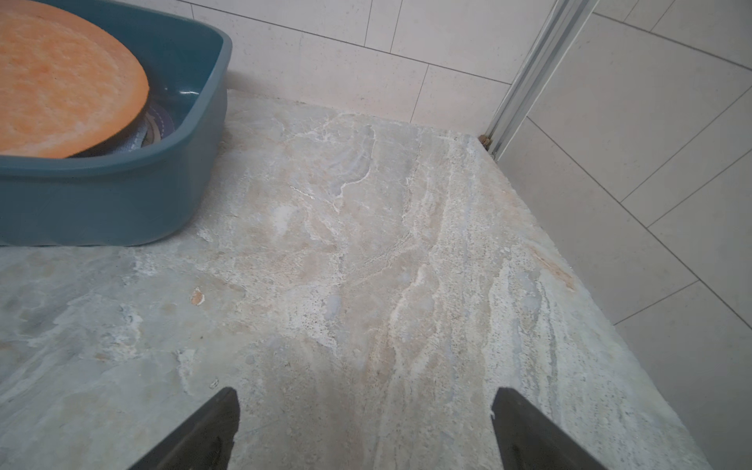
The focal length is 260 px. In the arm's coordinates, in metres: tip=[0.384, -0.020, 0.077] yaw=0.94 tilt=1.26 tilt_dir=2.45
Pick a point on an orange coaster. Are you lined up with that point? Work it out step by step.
Orange coaster: pixel (61, 81)
Spot straight below the gripper: (342, 440)
Offset right in the image ≈ -0.215 m
Offset up in the image ≈ 0.165 m
Image right, in the arm's axes = (cos(yaw), sin(yaw)) = (cos(0.94), sin(0.94)) = (0.590, 0.808)
Image up, in the arm's axes = (-sin(yaw), cos(yaw)) = (-0.808, 0.590)
Move = offset right * image right + offset up * image up = -0.215 * (0.590, 0.808) + 0.165 * (-0.808, 0.590) = (-0.260, -0.076) m
New position = tip + move = (0.384, -0.020) + (-0.260, -0.076) = (0.124, -0.096) m
Length of the move = sqrt((-0.260)^2 + (-0.076)^2) = 0.271 m
Lined up (within 0.02 m)? 0.271 >= 0.02, so no
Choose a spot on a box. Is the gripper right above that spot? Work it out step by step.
Box: pixel (105, 204)
Spot straight below the gripper: (342, 440)
Offset right in the image ≈ -0.147 m
Offset up in the image ≈ 0.086 m
Image right, in the arm's axes = (cos(yaw), sin(yaw)) = (cos(0.94), sin(0.94)) = (0.590, 0.808)
Image up, in the arm's axes = (-sin(yaw), cos(yaw)) = (-0.808, 0.590)
Move = offset right * image right + offset up * image up = -0.147 * (0.590, 0.808) + 0.086 * (-0.808, 0.590) = (-0.156, -0.068) m
New position = tip + move = (0.384, -0.020) + (-0.156, -0.068) = (0.228, -0.088) m
Length of the move = sqrt((-0.156)^2 + (-0.068)^2) = 0.170 m
Lined up (within 0.02 m)? 0.170 >= 0.02, so no
